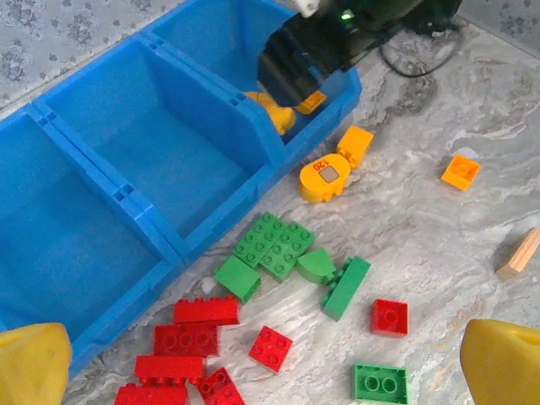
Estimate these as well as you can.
In Hebrew reading order, which of the wooden stick @ 520,252 or the orange brick @ 355,144 would be read first? the wooden stick
If I tell a helper to swap the wooden stick @ 520,252 with the green bricks @ 278,246, in which direction would they carry the green bricks @ 278,246 across the image, left or right? right
Counting objects from the left edge of the photo, would the orange brick @ 355,144 be counted before the red bricks @ 183,361? no
Would a small move of the gripper to the camera's left take it farther from the red bricks @ 183,361? no
If a scanner read this picture from top to bottom, which of the orange brick @ 355,144 or the green bricks @ 278,246 would get scanned first? the orange brick
